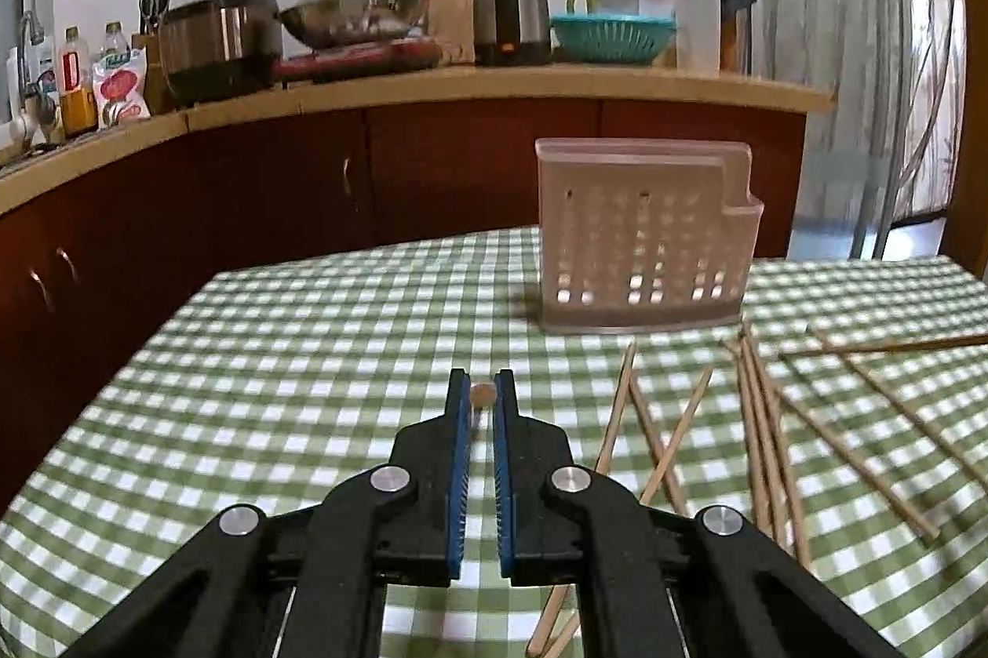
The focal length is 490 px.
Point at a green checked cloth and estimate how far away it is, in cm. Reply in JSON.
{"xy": [284, 381], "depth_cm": 34.2}
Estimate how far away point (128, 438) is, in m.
0.271
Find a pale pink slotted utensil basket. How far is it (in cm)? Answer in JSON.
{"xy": [646, 225], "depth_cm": 34.2}
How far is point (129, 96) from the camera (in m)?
0.815
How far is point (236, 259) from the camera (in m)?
0.851
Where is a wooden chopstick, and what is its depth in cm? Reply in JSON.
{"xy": [868, 377], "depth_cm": 28.6}
